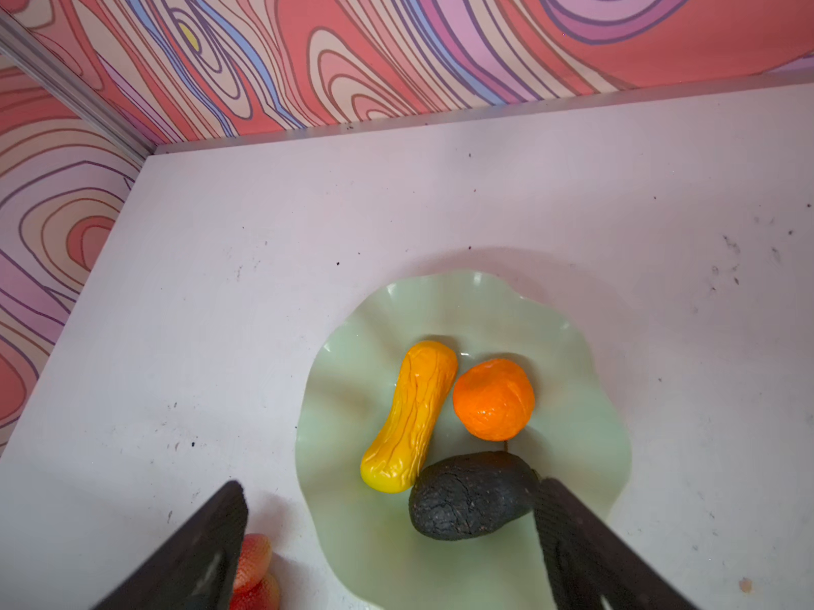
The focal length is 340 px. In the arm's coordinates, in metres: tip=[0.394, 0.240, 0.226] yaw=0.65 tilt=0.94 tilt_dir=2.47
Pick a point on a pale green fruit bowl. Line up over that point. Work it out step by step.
Pale green fruit bowl: pixel (335, 369)
Where the gripper would land: (464, 481)
Error right in the picture ≈ -0.104 m
Error up in the picture ≈ 0.083 m
Picture right, in the arm's axes = (cos(yaw), sin(yaw)) = (cos(0.65), sin(0.65)) = (0.796, 0.605)
Picture up, in the arm's axes = (-sin(yaw), cos(yaw)) = (-0.605, 0.796)
Move = error right * picture right + error up * picture up = -0.104 * (0.796, 0.605) + 0.083 * (-0.605, 0.796) = (-0.133, 0.003) m
New position = tip + move = (0.394, 0.240) + (-0.133, 0.003) = (0.261, 0.243) m
Distance to move = sqrt((-0.133)^2 + 0.003^2) = 0.133 m
Lined up before the move (within 0.02 m)? 0.133 >= 0.02, so no
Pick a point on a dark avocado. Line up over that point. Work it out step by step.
Dark avocado: pixel (472, 501)
Where the gripper would land: (464, 481)
Error right in the picture ≈ 0.005 m
Error up in the picture ≈ -0.012 m
Picture right, in the arm's axes = (cos(yaw), sin(yaw)) = (cos(0.65), sin(0.65)) = (0.796, 0.605)
Picture up, in the arm's axes = (-sin(yaw), cos(yaw)) = (-0.605, 0.796)
Move = error right * picture right + error up * picture up = 0.005 * (0.796, 0.605) + (-0.012) * (-0.605, 0.796) = (0.011, -0.007) m
New position = tip + move = (0.394, 0.240) + (0.011, -0.007) = (0.405, 0.233) m
Distance to move = sqrt(0.011^2 + (-0.007)^2) = 0.013 m
Lined up before the move (within 0.02 m)? 0.013 < 0.02, so yes
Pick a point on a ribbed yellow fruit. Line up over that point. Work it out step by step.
Ribbed yellow fruit: pixel (411, 415)
Where the gripper would land: (464, 481)
Error right in the picture ≈ -0.038 m
Error up in the picture ≈ 0.044 m
Picture right, in the arm's axes = (cos(yaw), sin(yaw)) = (cos(0.65), sin(0.65)) = (0.796, 0.605)
Picture up, in the arm's axes = (-sin(yaw), cos(yaw)) = (-0.605, 0.796)
Move = error right * picture right + error up * picture up = -0.038 * (0.796, 0.605) + 0.044 * (-0.605, 0.796) = (-0.057, 0.012) m
New position = tip + move = (0.394, 0.240) + (-0.057, 0.012) = (0.337, 0.252) m
Distance to move = sqrt((-0.057)^2 + 0.012^2) = 0.058 m
Lined up before the move (within 0.02 m)? 0.058 >= 0.02, so no
